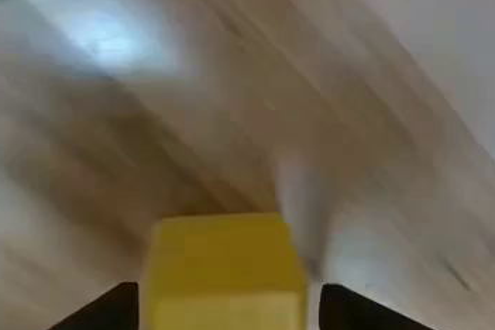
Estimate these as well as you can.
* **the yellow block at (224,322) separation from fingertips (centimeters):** 2.0
